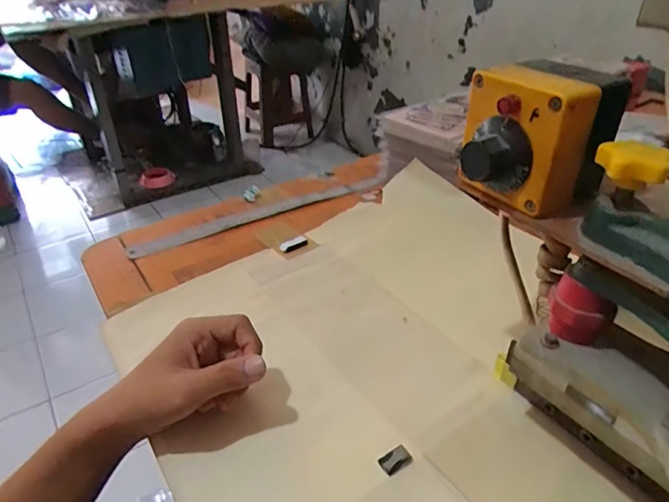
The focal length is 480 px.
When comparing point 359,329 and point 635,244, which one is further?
point 359,329

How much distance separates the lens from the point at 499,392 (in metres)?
0.408

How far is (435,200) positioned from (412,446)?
0.384 metres

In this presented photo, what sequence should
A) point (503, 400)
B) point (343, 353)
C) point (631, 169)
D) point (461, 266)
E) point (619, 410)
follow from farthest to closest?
point (461, 266), point (343, 353), point (503, 400), point (619, 410), point (631, 169)

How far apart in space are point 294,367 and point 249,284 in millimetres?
129

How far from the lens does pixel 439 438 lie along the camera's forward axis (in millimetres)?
371

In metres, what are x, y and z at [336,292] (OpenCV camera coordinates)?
(0.002, 0.044, 0.518)

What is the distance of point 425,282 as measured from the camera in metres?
0.539

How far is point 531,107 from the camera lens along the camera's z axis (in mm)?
289

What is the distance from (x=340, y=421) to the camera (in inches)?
15.10

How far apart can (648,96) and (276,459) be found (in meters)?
1.216

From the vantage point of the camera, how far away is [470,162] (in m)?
0.316

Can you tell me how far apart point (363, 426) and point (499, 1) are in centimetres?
238.4

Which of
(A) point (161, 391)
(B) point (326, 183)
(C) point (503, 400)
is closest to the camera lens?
(A) point (161, 391)

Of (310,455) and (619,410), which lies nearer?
(619,410)

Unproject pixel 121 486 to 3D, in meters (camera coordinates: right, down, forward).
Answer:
(-0.503, 0.554, 1.136)

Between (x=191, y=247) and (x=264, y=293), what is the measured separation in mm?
165

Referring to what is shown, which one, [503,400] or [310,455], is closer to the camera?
[310,455]

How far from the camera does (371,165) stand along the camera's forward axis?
776mm

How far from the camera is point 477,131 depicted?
31.8 cm

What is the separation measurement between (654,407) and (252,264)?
405mm

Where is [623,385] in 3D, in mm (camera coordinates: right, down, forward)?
(176, 82, 294)

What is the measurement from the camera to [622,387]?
29.4 cm
